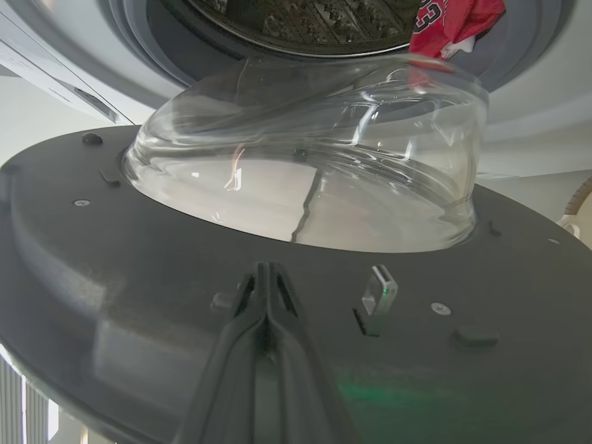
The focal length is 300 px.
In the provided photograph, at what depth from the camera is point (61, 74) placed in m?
0.270

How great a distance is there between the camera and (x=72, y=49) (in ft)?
0.772

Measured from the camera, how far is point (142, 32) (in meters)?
0.222

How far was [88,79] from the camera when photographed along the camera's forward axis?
0.276m

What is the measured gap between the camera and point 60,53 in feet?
0.755

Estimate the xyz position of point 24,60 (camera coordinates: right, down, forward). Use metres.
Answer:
(-0.240, -0.146, 0.243)

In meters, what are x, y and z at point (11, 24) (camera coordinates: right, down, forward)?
(-0.198, -0.140, 0.188)

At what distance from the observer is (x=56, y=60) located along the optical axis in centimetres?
24.3

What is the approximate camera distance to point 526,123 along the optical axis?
33.1 centimetres

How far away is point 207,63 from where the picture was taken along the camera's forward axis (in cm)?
31.5

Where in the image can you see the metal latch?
(380, 296)
